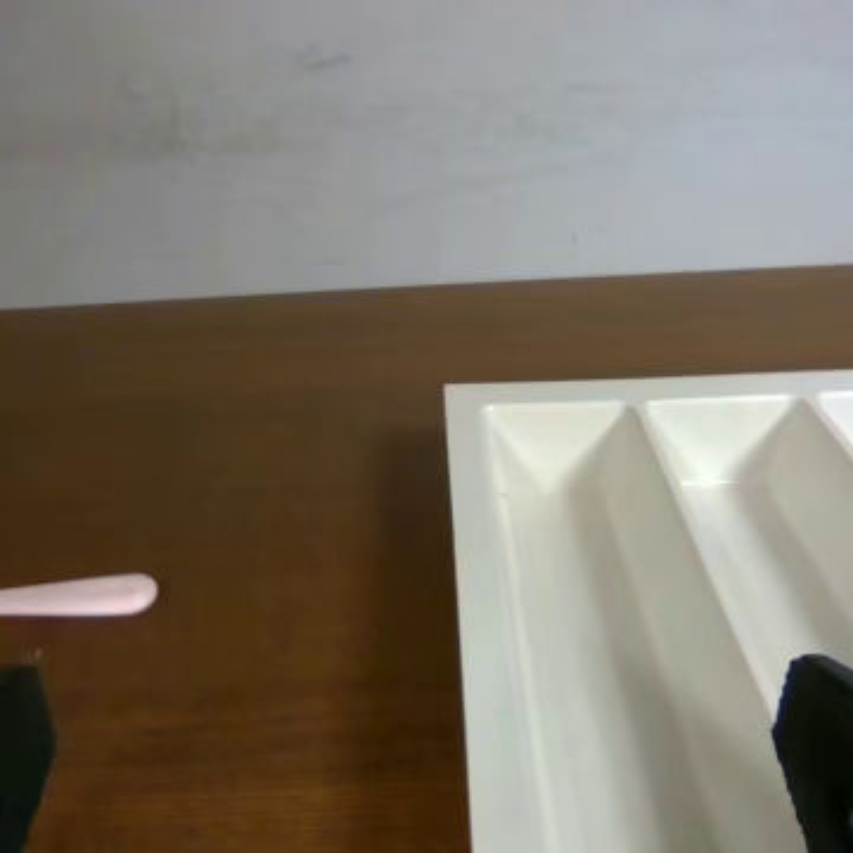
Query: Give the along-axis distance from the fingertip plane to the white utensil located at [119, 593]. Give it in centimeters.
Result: 20.3 centimeters.
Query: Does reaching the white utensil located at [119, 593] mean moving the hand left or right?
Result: Left.
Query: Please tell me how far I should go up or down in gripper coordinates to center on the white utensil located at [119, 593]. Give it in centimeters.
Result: Down by 14.4 centimeters.
